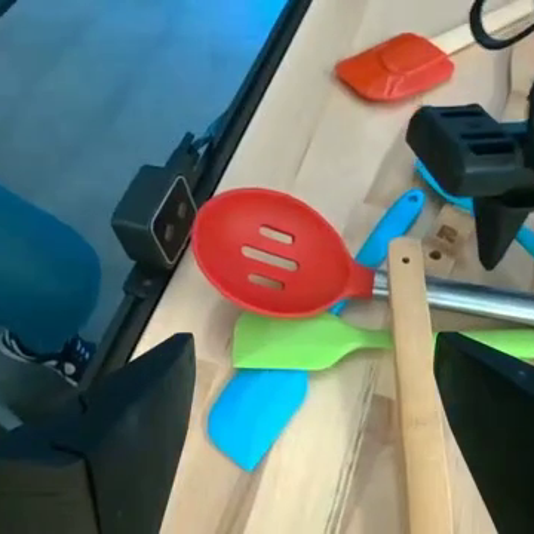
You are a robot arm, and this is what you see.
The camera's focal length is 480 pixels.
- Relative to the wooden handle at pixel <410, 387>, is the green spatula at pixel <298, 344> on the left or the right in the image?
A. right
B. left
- B. left
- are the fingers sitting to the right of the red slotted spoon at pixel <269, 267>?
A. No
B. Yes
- B. Yes
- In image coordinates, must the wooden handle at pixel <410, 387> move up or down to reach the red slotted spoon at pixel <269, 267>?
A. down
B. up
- B. up
